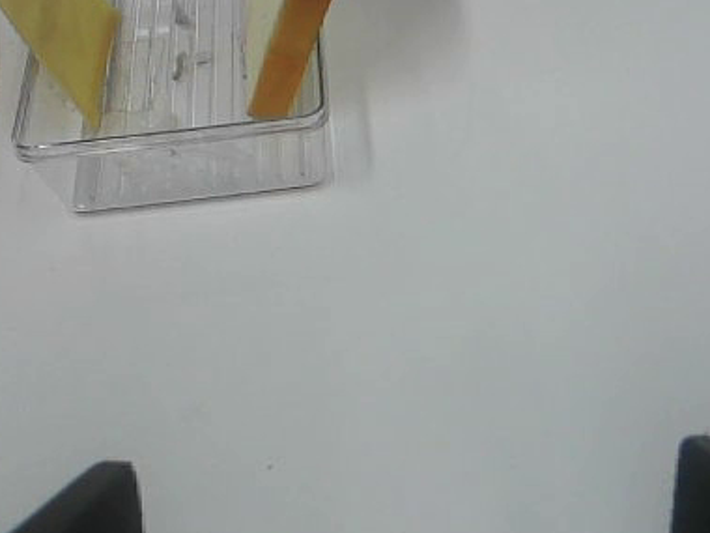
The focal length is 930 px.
Seen from the camera, the surface at (486,352) lies at a depth of 37 centimeters.
The z-distance from the camera to the surface at (236,403) is 37 centimeters.
Along the camera's viewing axis, the surface at (127,414) is 37 centimeters out.
From the viewpoint of this photo, the surface at (707,365) is 36 centimeters away.
The estimated distance from the surface at (608,352) to the surface at (707,365) is 4 centimeters.
Seen from the camera, the surface at (591,40) lies at a depth of 47 centimeters.
